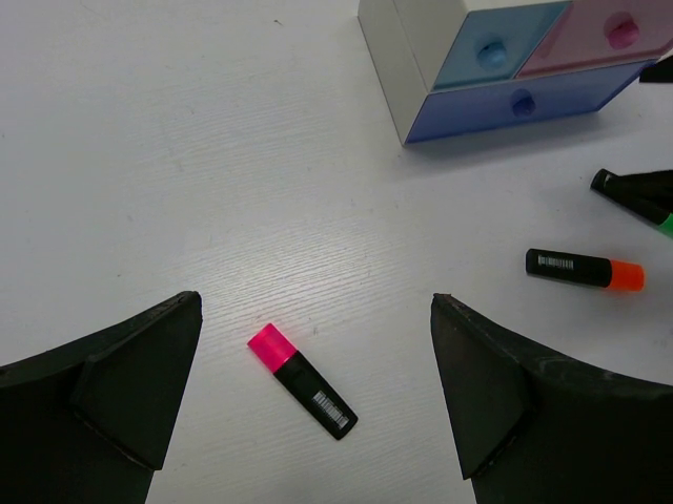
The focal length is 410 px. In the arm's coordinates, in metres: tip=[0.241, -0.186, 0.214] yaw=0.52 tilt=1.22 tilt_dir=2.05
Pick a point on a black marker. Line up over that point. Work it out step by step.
Black marker: pixel (269, 345)
Where the gripper would land: (292, 353)
Gap right in the picture ≈ -0.018 m
Gap up in the picture ≈ 0.006 m
Picture right, in the arm's axes = (cos(yaw), sin(yaw)) = (cos(0.52), sin(0.52)) = (0.868, 0.497)
Picture up, in the arm's axes = (-sin(yaw), cos(yaw)) = (-0.497, 0.868)
Move = gap right × picture right + gap up × picture up = -0.018 × (0.868, 0.497) + 0.006 × (-0.497, 0.868) = (-0.019, -0.004) m
New position = tip + move = (0.241, -0.186) + (-0.019, -0.004) = (0.222, -0.190) m
Length of the move = √((-0.019)² + (-0.004)²) = 0.019 m
Lined up to begin with (within 0.02 m)? 0.019 < 0.02, so yes
